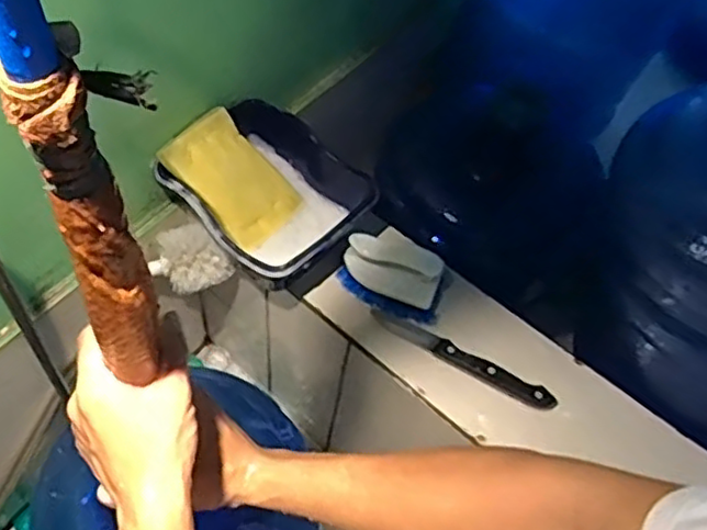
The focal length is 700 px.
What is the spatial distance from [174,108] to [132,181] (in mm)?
102

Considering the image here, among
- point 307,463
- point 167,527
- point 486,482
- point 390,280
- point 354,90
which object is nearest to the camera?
point 167,527

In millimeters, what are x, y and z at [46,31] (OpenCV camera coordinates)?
(-107, -82, 221)

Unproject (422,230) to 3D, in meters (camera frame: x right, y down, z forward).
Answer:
(0.069, -0.041, 0.791)

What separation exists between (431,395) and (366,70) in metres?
0.492

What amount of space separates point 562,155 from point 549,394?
0.370 metres

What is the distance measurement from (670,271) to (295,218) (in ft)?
1.139

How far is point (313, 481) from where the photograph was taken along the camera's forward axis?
51.5cm

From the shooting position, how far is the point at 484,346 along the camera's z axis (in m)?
0.726

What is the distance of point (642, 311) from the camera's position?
0.660 m

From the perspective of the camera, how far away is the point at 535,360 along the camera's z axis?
728 millimetres

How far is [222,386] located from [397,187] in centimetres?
31.3

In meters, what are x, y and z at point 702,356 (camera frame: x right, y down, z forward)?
(0.276, 0.068, 0.645)

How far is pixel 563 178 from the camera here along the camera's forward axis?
98.1 cm

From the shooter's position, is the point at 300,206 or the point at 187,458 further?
the point at 300,206

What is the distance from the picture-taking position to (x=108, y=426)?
0.424 m

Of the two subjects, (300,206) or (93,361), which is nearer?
(93,361)

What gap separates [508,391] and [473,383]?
3.2cm

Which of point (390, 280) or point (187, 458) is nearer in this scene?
point (187, 458)

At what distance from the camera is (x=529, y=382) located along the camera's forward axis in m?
0.717

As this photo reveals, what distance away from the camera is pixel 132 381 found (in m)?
0.432

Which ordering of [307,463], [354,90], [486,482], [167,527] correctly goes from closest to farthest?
[167,527] → [486,482] → [307,463] → [354,90]

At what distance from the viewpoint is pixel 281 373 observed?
3.479 ft
